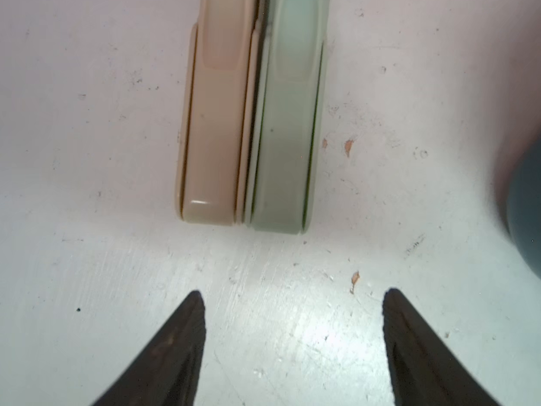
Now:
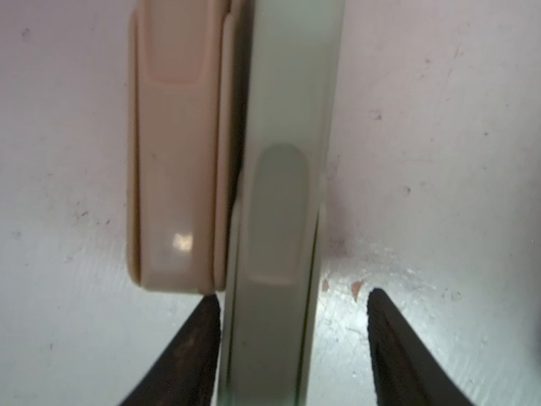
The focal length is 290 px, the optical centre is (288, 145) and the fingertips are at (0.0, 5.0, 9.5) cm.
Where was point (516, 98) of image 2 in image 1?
[456, 5]
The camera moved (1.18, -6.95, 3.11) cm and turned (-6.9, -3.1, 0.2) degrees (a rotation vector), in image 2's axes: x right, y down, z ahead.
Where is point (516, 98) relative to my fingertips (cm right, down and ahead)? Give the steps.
In image 1: (456, 5)
Lens distortion: small
Without the rotation = (456, 5) rotated by (6.9, 3.1, -0.2) degrees = (490, -48)
Shift in y = -48 − 98 = -146 px
Pixels from centre = -48 − 145 = -193 px
Depth = (focal length × move down − pixels from centre × move ahead) ÷ shift = (290 × (-6.95) − (-193) × 3.11) ÷ (-146) = (-2015.5 − (-600.23)) ÷ (-146) = -1415.27 ÷ (-146) = 9.7 cm
Right of the camera = (x − centre x) × depth ÷ focal length = (516 − 288) × 9.7 ÷ 290 = 7.6 cm
Down from the camera = (y − centre y) × depth ÷ focal length = (98 − 145) × 9.7 ÷ 290 = -1.6 cm
Offset = (right, down, depth) − fingertips = (7.6, -1.6, 9.7) − (0.0, 5.0, 9.5) = (7.6, -6.6, 0.2) cm
Would the fingertips close on that exact spot? no
